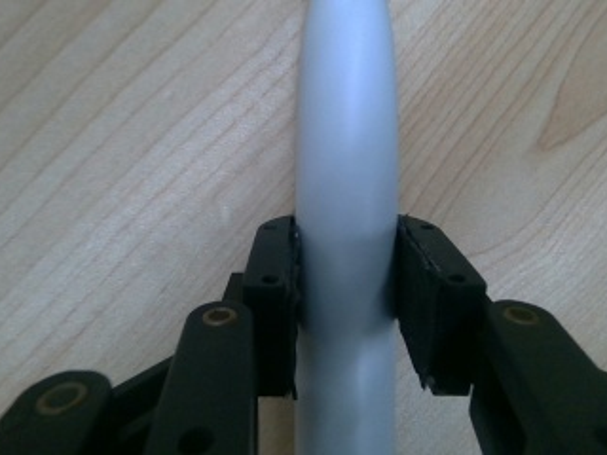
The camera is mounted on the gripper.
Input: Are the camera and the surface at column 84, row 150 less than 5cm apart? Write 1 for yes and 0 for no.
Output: 0
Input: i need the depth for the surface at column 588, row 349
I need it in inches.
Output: Looks like 4.8in.
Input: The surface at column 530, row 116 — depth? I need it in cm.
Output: I'd say 11.7cm.
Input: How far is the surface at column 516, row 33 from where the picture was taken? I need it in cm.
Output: 11.5cm, roughly.
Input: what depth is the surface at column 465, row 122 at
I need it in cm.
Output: Approximately 11.5cm.
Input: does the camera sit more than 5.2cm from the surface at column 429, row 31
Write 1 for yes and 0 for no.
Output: 1
